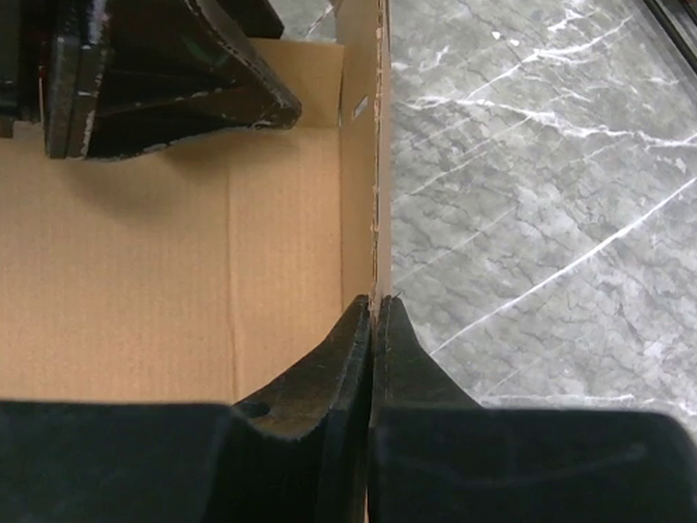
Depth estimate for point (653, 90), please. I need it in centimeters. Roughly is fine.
29 cm
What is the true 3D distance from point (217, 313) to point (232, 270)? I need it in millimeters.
19 mm
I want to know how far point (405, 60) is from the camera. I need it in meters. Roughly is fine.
0.26 m
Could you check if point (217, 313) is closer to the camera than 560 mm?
Yep
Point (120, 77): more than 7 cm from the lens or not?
Yep
